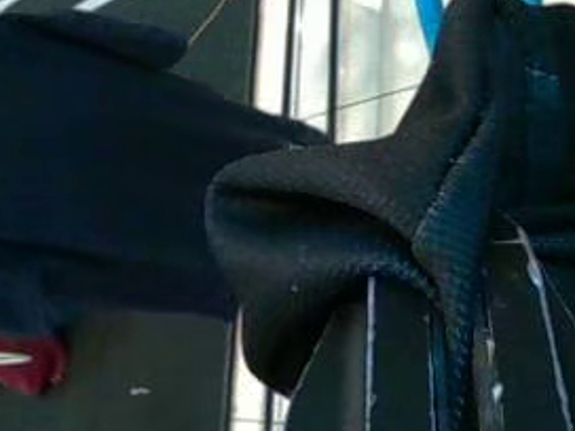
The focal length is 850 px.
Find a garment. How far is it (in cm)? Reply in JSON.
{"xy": [9, 256], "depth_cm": 94.0}
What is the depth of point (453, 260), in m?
0.086
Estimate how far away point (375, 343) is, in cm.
7.9
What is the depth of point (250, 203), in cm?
10.9
